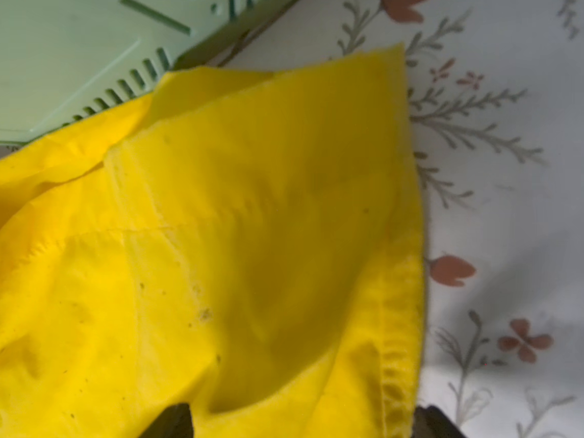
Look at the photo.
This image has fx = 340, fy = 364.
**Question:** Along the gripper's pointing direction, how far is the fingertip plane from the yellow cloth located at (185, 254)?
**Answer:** 15mm

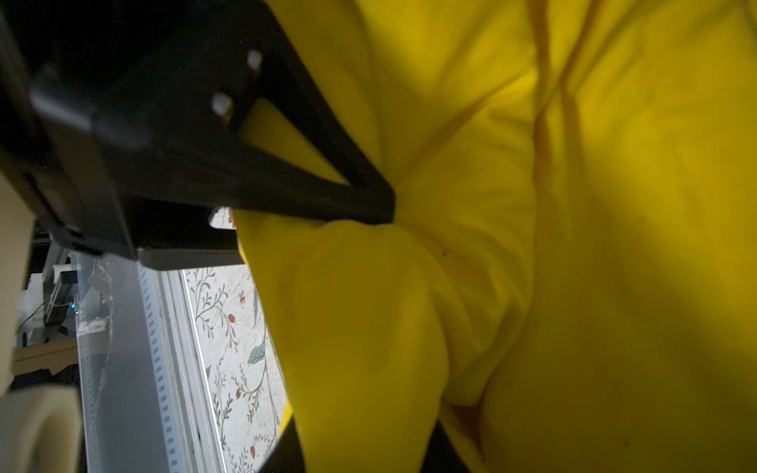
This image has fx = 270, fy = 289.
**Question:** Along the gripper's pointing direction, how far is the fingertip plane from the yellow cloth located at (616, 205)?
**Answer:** 15mm

